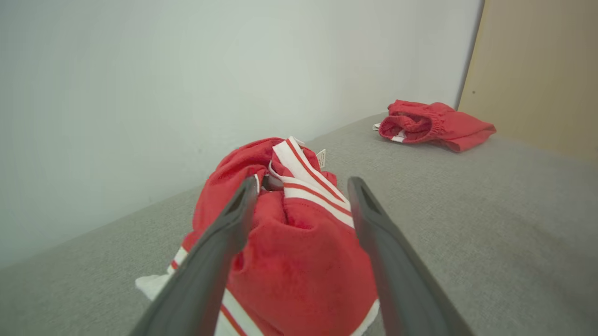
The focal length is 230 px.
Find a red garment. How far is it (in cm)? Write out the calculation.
Position in the image: (418, 122)
Opposite edges: (387, 116), (491, 134)
Apparent size = √((491 − 387)² + (134 − 116)²) = 106 px
True size ≈ 18.9 cm
Depth = focal length × true size ÷ apparent size = 230 × 18.9 ÷ 106 = 41.0 cm
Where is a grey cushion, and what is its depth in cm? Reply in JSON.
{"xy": [491, 206], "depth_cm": 26.4}
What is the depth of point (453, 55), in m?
0.947
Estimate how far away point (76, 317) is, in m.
0.166
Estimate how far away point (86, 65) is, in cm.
32.6
